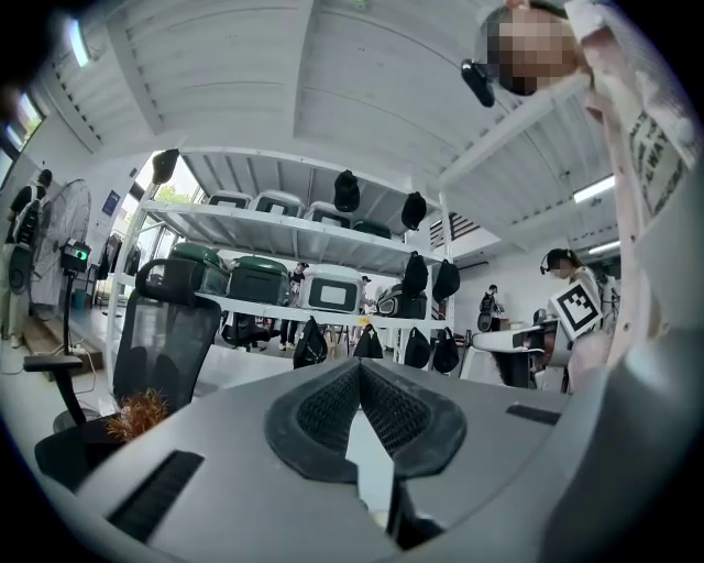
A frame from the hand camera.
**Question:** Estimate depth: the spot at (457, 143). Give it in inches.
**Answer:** Depth: 53.8 in.

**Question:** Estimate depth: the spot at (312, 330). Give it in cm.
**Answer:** The camera is 64.5 cm from the spot at (312, 330).

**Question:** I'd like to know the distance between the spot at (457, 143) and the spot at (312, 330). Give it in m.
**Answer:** ~2.283 m

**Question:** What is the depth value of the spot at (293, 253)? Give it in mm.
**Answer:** It's 1243 mm away.

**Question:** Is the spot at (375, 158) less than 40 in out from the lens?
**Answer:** No

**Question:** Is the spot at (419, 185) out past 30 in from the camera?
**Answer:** Yes

